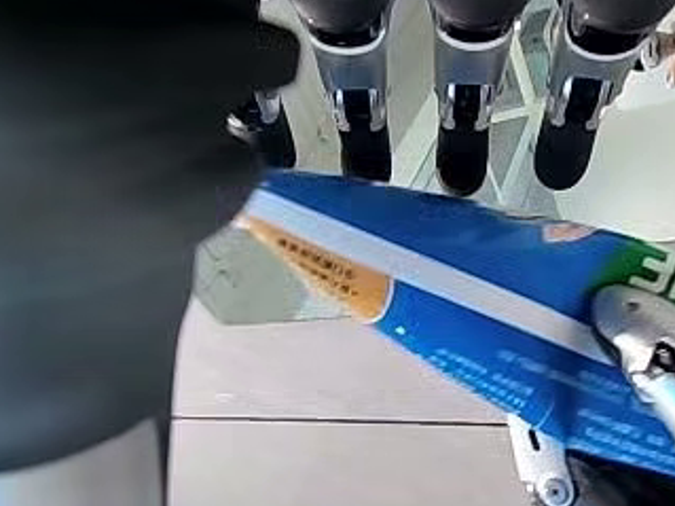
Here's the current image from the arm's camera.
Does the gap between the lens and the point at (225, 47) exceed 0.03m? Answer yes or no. Yes
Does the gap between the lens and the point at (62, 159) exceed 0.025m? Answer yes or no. Yes
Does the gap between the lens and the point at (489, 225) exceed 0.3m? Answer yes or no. No
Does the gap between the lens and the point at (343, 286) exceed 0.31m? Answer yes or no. No
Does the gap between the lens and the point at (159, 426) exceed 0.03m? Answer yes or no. Yes
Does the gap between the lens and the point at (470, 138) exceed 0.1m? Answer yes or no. Yes
